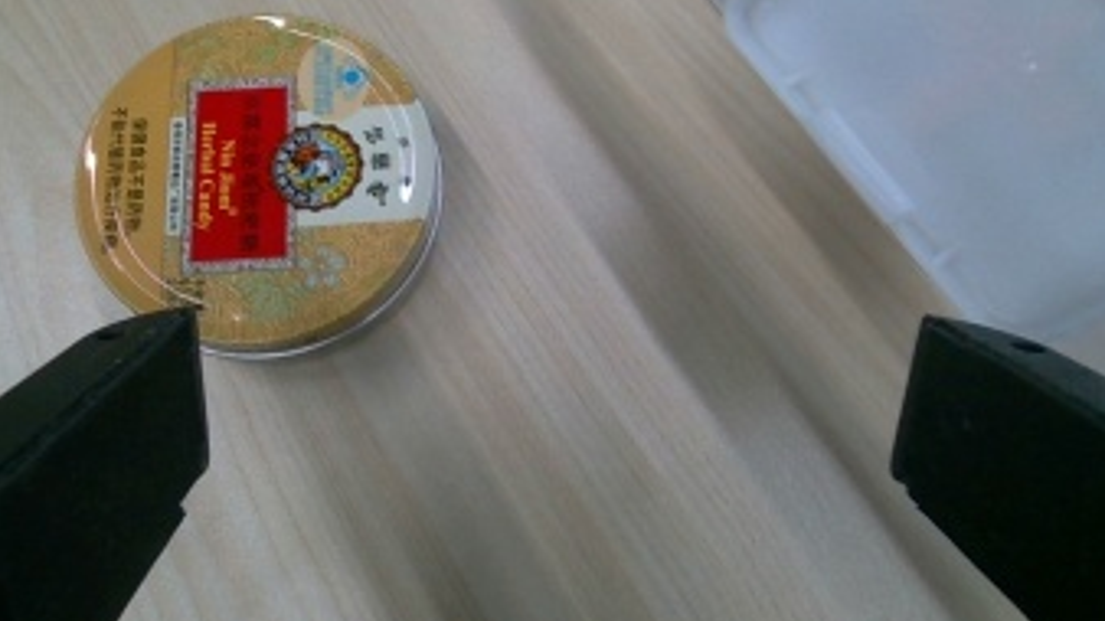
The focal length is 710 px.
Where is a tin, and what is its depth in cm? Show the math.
Pixel: (256, 184)
Endpoints: (76, 187), (439, 187)
Span in pixels = 439 - 76 = 363 px
Actual span ≈ 7.0 cm
Distance from the camera = focal length × actual span / span in pixels = 710 × 7.0 / 363 = 13.7 cm
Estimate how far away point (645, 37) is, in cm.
17.6
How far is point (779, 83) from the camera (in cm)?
11.4
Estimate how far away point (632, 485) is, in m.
0.146
